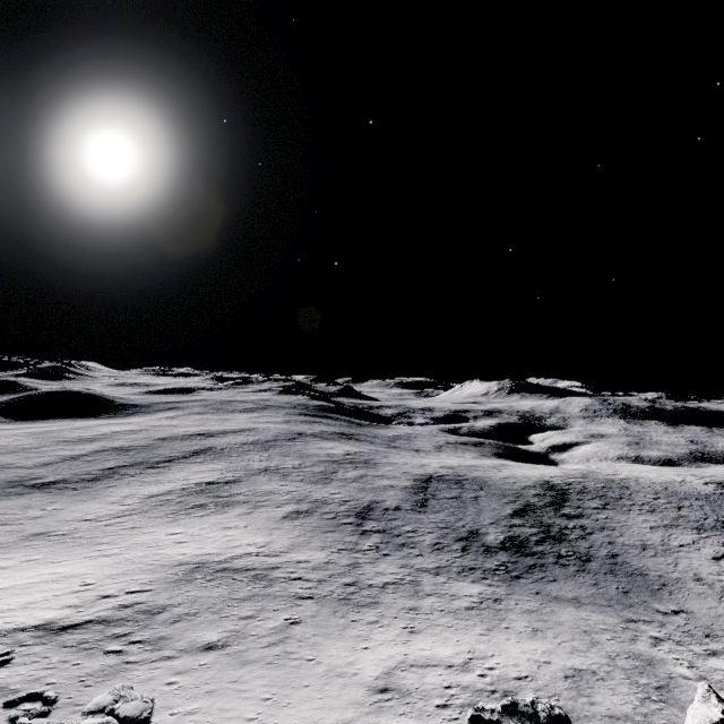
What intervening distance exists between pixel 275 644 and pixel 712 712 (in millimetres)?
17745

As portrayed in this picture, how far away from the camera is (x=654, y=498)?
51656 millimetres

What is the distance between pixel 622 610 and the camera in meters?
27.1

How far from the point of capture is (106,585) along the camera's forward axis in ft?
72.1

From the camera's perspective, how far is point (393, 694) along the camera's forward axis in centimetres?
1483

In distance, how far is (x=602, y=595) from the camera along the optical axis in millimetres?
28766

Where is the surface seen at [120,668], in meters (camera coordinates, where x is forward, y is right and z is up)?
(14.81, -9.88, -12.52)

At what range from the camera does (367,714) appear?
1340 centimetres

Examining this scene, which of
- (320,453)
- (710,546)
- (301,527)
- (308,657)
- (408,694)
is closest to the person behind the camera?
(408,694)

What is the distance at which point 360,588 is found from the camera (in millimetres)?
24688

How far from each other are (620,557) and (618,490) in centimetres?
2361

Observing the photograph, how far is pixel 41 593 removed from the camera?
20.8 metres

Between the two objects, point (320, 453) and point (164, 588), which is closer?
point (164, 588)

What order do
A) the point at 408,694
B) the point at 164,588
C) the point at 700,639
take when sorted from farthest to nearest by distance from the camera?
the point at 700,639, the point at 164,588, the point at 408,694

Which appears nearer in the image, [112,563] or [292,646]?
[292,646]

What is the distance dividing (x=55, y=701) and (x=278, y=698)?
25.1 feet

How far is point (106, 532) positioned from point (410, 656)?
104ft

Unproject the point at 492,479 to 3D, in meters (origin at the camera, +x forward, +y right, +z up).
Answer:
(58.00, 20.93, -18.76)

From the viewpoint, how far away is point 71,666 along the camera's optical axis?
14.6 meters

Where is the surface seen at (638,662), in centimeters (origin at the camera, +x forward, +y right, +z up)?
(2067, 1579, -1715)

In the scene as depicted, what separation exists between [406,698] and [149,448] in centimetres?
7252

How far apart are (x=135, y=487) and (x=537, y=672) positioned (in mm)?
51818
